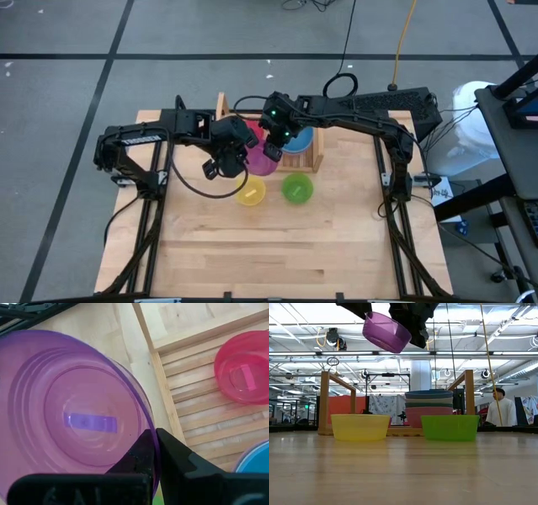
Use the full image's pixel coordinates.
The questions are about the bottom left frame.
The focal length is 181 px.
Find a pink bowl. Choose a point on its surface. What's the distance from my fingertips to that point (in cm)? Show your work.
Where the fingertips would meet: pixel (151, 436), depth: about 10.9 cm
Pink bowl: pixel (258, 366), depth: about 30.7 cm
Ahead = object depth - fingertip depth = 30.7 - 10.9 = 19.8 cm
Right of the fingertips: about 20.2 cm
Down from the fingertips: about -8.6 cm
Distance = sqrt(ahead^2 + right^2 + down^2) = sqrt(19.8^2 + 20.2^2 + (-8.6)^2) = 29.6 cm
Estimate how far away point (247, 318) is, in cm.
31.4
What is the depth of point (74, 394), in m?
0.133
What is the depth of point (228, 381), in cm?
31.5
